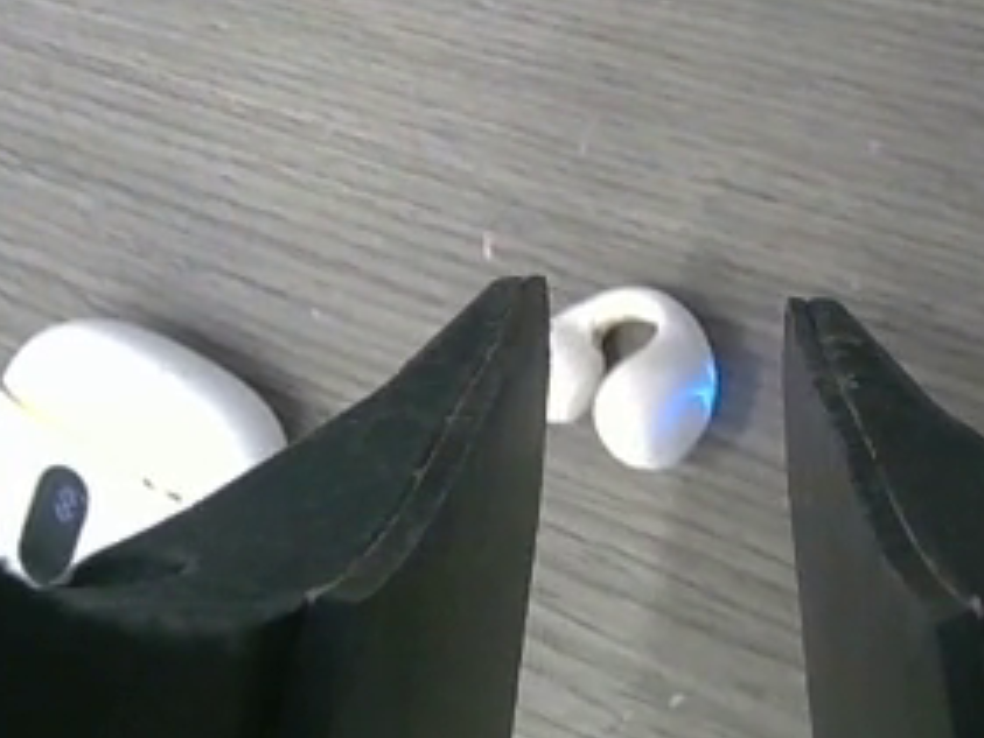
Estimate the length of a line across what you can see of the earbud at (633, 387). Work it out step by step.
True size ≈ 2.4 cm
Edge pixels: (633, 288), (633, 466)
Apparent size = 466 − 288 = 178 px
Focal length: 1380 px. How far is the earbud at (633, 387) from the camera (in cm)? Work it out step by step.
Depth = focal length × true size / apparent size = 1380 × 2.4 / 178 = 18.6 cm
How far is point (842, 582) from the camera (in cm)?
9.5
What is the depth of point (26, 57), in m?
0.249
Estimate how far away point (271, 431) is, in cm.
20.5
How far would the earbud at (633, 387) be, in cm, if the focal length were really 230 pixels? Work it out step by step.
Depth = focal length × true size / apparent size = 230 × 2.4 / 178 = 3.1 cm
